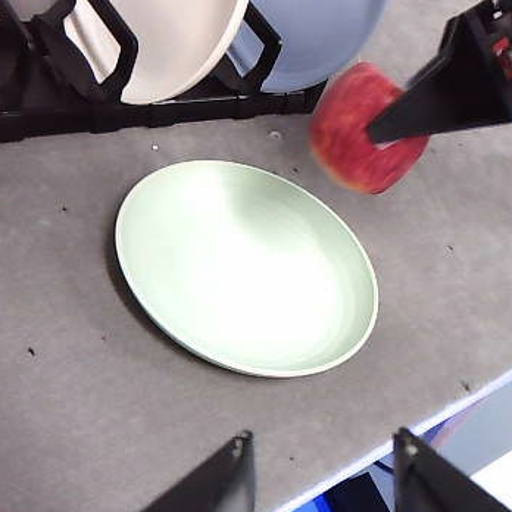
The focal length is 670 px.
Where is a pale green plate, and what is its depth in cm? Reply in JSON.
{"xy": [233, 256], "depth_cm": 50.3}
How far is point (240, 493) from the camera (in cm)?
11.2
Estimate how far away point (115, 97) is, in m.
0.519
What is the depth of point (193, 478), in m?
0.106
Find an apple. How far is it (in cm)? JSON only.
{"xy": [367, 168], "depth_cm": 43.4}
